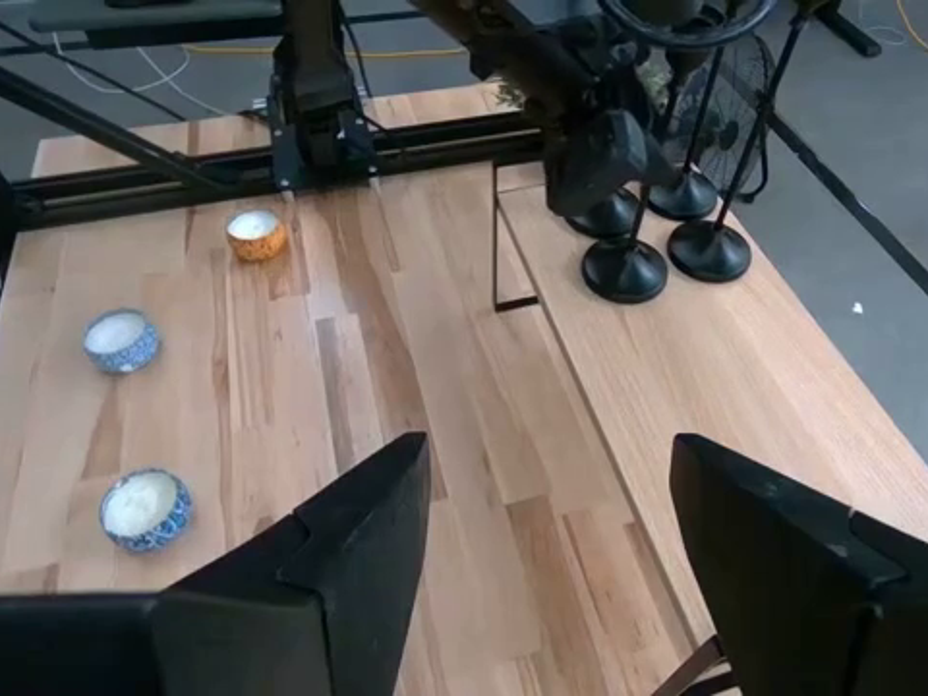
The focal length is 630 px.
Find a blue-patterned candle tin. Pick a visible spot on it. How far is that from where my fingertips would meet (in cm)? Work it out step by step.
Where the fingertips would meet: pixel (564, 455), depth ≈ 10.9 cm
Blue-patterned candle tin: pixel (140, 542), depth ≈ 47.7 cm
Forward = object depth - fingertip depth = 47.7 - 10.9 = 36.8 cm
Right of the fingertips ≈ -29.0 cm
Down from the fingertips ≈ 13.1 cm
Total distance = √(forward² + right² + down²) = √(36.8² + (-29.0)² + 13.1²) = 48.7 cm
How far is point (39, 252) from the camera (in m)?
0.701
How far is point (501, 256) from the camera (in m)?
0.725
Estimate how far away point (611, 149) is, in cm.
30.9
